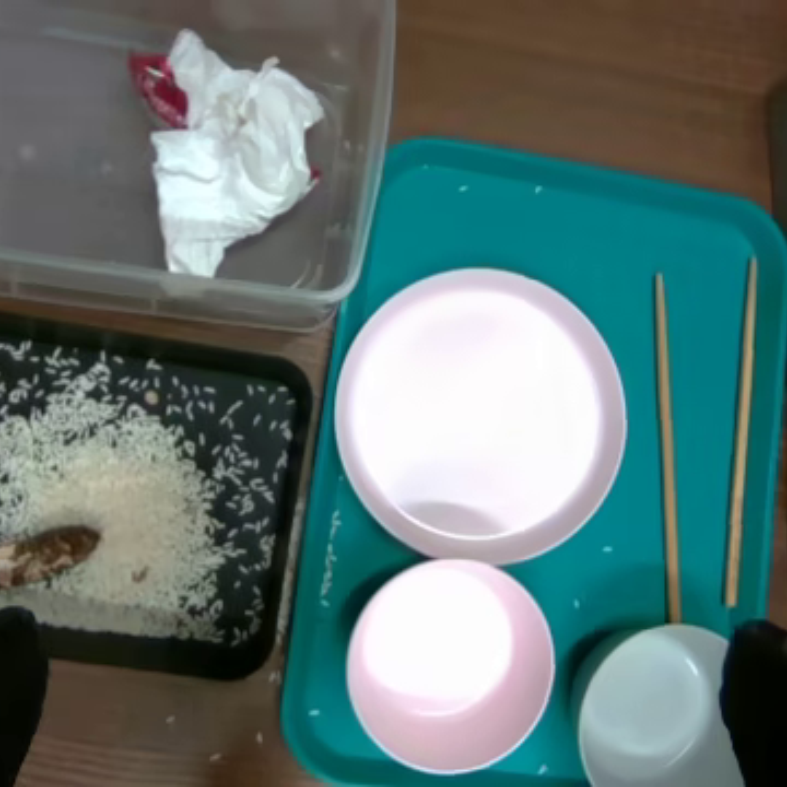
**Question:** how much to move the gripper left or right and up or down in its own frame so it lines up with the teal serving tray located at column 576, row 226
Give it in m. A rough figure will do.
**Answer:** 0.13 metres to the right, then 0.04 metres down

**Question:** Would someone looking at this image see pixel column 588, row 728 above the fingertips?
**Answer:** no

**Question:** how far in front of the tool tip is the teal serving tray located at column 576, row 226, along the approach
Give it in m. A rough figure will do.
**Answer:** 0.42 metres

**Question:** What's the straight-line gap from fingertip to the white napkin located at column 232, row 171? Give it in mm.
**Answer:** 370 millimetres

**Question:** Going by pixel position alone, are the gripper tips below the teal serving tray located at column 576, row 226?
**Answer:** yes

